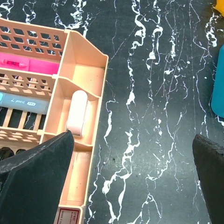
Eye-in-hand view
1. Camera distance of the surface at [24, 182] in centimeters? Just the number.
9.0
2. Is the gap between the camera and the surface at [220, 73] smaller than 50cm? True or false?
true
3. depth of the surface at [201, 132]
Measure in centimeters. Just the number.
36.2
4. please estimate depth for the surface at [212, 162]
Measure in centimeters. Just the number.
10.7
